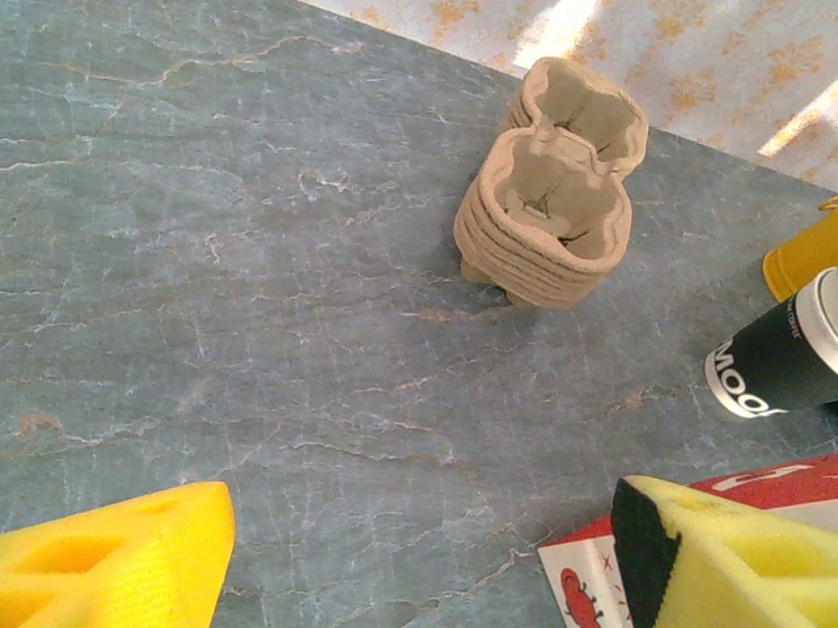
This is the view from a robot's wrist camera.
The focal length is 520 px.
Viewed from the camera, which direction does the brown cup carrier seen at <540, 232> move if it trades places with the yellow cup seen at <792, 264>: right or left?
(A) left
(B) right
B
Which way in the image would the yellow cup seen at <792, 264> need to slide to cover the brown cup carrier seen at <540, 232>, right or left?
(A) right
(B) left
B
